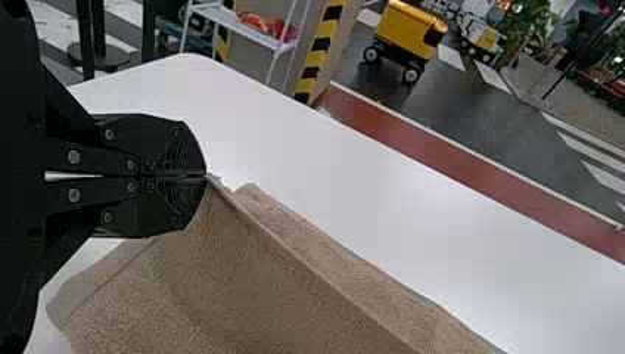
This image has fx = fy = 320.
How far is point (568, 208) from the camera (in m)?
2.672
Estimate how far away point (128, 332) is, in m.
0.193
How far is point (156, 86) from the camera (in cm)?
40.8
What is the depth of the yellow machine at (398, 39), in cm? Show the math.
Actual size ~ 72.4 cm
Endpoints: (376, 28), (432, 56)
Apparent size = sqrt((432 - 376)**2 + (56 - 28)**2) = 63 px
Depth = focal length * actual size / apparent size = 320 * 72.4 / 63 = 367.7 cm
